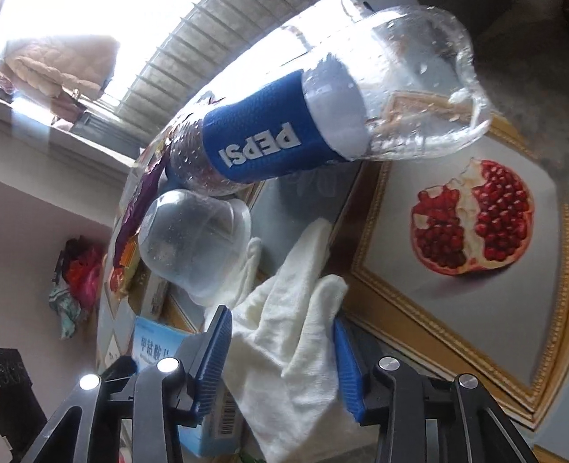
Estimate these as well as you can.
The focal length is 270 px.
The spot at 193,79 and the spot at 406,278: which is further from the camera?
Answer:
The spot at 193,79
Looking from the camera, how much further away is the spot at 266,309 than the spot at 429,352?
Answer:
0.032 metres
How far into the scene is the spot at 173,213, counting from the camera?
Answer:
0.159 metres
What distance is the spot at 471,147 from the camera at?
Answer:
0.105 metres
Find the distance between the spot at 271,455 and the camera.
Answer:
0.092 metres
